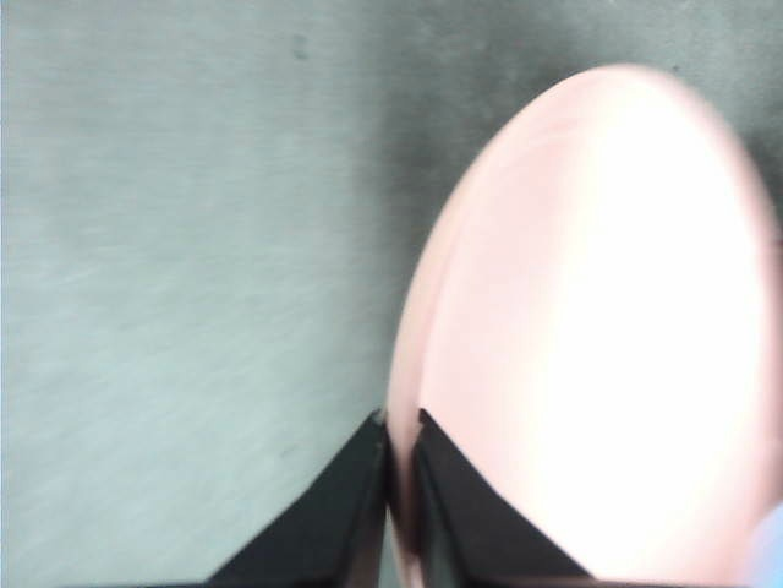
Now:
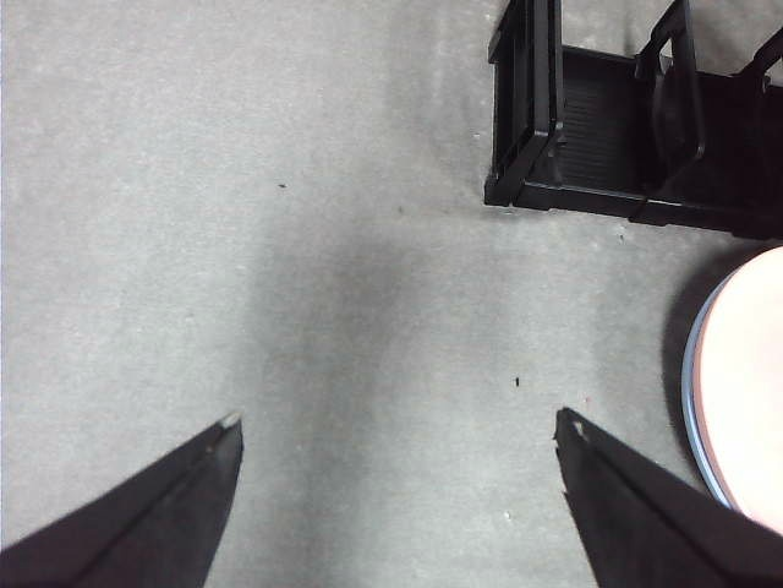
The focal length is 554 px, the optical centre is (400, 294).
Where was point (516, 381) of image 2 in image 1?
out of view
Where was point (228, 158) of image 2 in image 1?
[231, 430]
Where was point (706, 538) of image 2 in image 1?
on the gripper
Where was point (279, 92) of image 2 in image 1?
[271, 346]
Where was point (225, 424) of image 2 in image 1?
on the gripper
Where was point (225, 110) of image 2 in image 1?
[222, 378]
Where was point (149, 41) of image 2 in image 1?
[138, 311]
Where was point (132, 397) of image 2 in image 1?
out of view
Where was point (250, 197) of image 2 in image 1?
[257, 469]
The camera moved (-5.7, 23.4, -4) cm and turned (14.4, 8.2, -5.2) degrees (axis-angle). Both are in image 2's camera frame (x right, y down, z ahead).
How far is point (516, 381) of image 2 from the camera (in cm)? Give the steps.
Match in image 1: out of view, so can't triangulate
Depth by eye ≈ 32.7 cm
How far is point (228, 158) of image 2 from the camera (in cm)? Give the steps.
Match in image 1: (231, 430)
Lens distortion: small
Corrected for the turn = (231, 430) rotated by (-14.4, -8.2, 5.2) degrees = (96, 582)
Disparity in y = 582 - 158 = 424 px
Pixels from centre = 582 - 294 = 288 px
Depth = (focal length * move down - pixels from centre * move ahead) / disparity = (554 * 23.4 - 288 * (-4)) / 424 = (12963.6 - (-1152)) / 424 = 14115.6 / 424 = 33.3 cm
